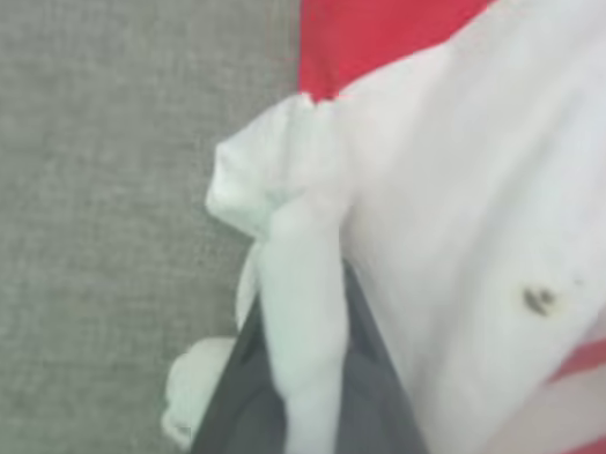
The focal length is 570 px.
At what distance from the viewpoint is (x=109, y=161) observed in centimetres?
12.2

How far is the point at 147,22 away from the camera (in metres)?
0.135

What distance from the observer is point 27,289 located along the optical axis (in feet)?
0.368

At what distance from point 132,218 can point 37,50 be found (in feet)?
0.154

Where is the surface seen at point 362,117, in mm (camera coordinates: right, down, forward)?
(12, -22, 112)

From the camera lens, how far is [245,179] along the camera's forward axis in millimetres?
110

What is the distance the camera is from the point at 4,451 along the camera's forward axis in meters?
0.103

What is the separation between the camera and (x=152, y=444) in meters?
0.105

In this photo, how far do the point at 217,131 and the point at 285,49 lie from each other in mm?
27

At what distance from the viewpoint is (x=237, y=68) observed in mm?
132

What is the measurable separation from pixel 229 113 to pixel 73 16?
0.044 m

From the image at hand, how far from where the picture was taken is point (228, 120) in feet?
0.416

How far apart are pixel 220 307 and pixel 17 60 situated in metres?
0.072

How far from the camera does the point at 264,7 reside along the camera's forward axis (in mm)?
139

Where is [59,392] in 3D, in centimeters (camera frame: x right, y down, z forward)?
(-4.5, 3.1, 10.7)

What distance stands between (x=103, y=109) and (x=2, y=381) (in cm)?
5.9

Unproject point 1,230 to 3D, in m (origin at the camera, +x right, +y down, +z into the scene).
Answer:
(-0.060, 0.001, 0.115)
